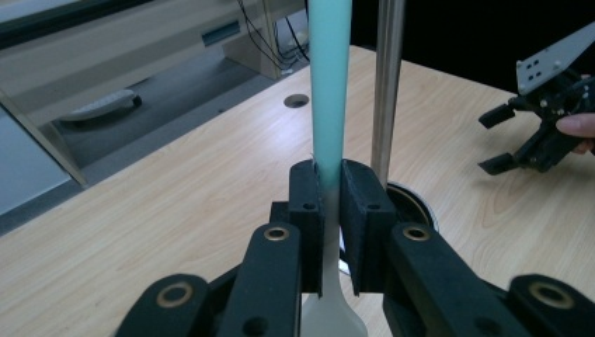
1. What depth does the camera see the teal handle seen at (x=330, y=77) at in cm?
8.2 centimeters
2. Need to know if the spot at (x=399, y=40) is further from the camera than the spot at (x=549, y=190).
Nope
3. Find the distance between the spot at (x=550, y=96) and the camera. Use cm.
31.5 centimeters
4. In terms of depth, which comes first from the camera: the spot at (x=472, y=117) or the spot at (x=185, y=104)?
The spot at (x=472, y=117)
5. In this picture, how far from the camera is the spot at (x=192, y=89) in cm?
187.7 centimeters
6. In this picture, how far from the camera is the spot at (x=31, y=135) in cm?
115.7 centimeters
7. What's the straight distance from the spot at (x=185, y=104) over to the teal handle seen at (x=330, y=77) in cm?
183.6 centimeters
